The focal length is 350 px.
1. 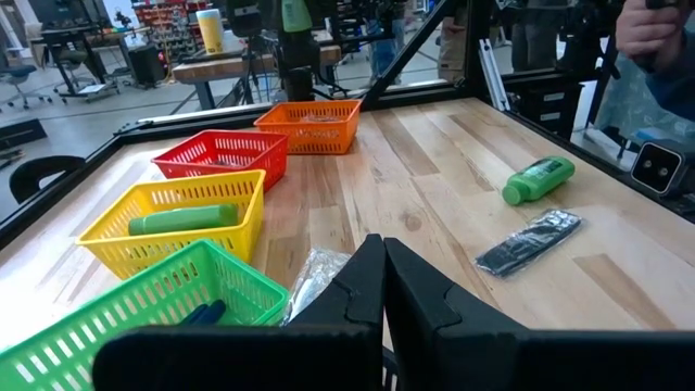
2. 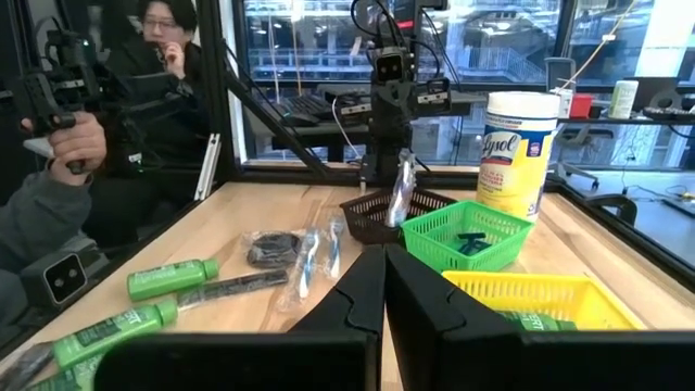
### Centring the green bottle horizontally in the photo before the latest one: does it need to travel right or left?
Left.

